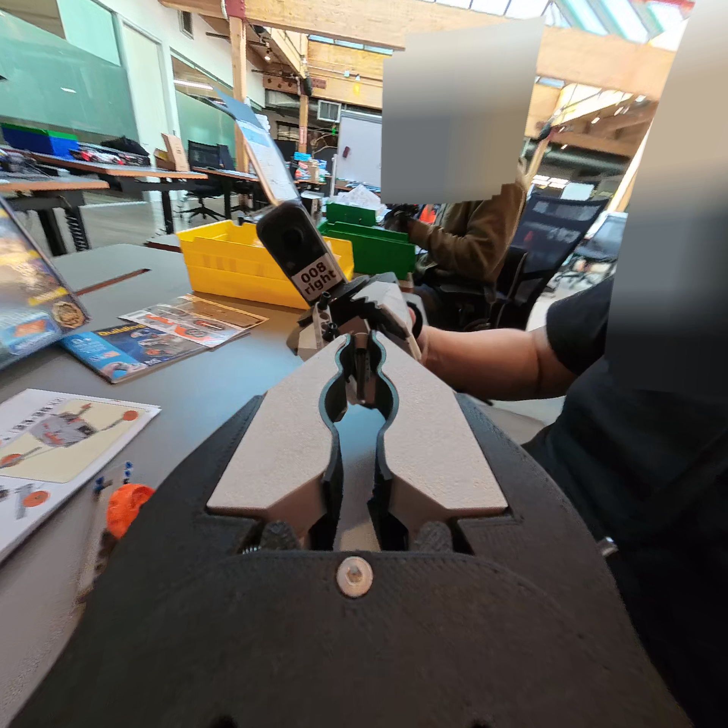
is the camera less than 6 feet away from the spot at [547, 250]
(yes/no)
Yes.
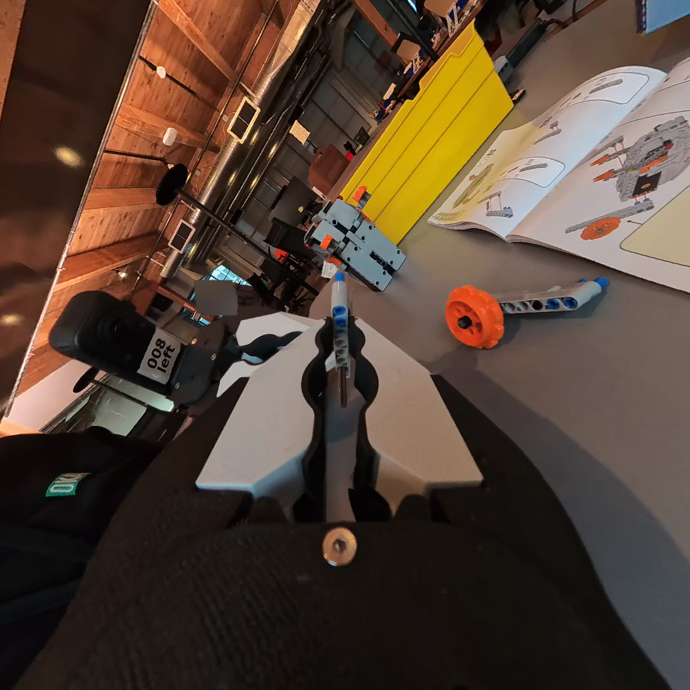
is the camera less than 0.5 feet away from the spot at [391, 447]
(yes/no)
Yes.
